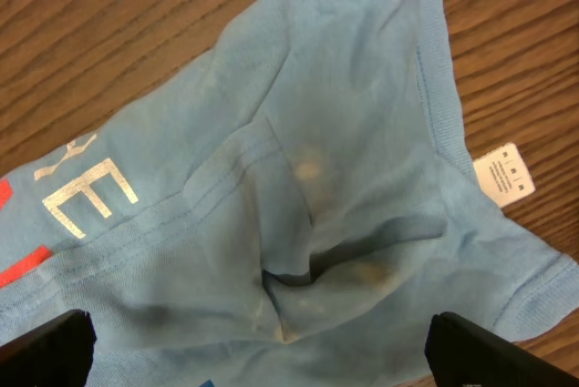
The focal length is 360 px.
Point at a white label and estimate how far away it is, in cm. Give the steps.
Position in the image: (500, 167)
Edge pixels: (490, 151), (515, 201)
Span in pixels = √((515 - 490)² + (201 - 151)²) = 56 px
Real span ≈ 2.7 cm
Distance from the camera = focal length · real span / span in pixels = 360 · 2.7 / 56 = 17.4 cm
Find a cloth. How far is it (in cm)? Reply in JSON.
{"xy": [261, 226], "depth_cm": 15.6}
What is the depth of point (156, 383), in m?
0.17
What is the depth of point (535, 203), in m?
0.17
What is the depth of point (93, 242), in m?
0.15
